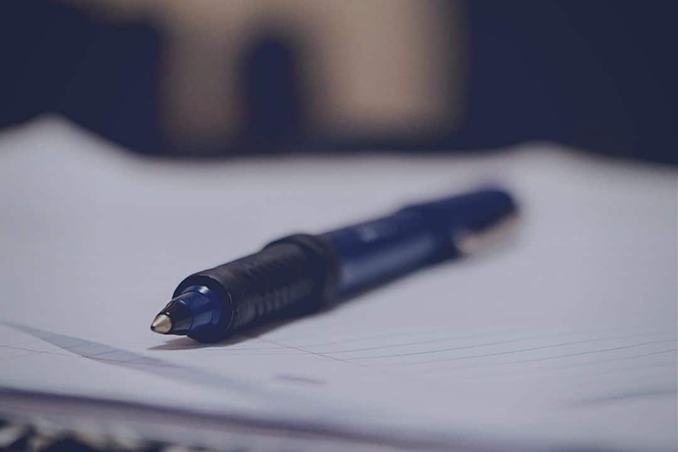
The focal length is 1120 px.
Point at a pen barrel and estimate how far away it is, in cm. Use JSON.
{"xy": [413, 236], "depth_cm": 24.7}
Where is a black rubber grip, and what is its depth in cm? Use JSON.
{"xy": [272, 281], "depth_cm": 19.0}
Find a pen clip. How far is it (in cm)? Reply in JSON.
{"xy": [485, 236], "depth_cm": 28.1}
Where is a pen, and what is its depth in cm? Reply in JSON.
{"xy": [329, 264], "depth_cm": 20.7}
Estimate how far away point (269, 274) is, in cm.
19.0
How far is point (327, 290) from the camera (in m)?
0.205
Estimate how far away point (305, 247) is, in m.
0.205
